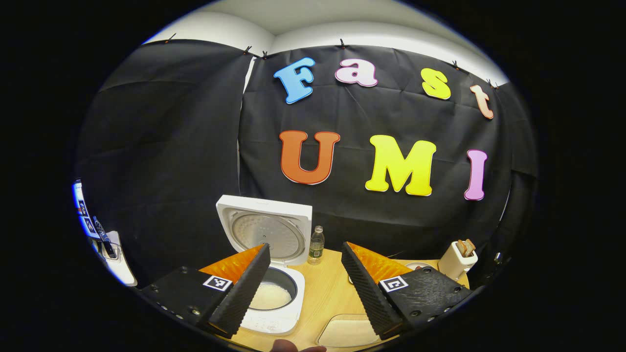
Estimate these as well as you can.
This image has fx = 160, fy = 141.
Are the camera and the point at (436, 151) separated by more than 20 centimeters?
Yep.
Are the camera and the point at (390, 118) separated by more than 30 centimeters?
Yep.
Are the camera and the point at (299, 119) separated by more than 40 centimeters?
Yep.
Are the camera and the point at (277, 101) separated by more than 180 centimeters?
Nope.
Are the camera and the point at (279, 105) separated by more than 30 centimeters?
Yep.
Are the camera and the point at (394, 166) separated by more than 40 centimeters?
Yep.
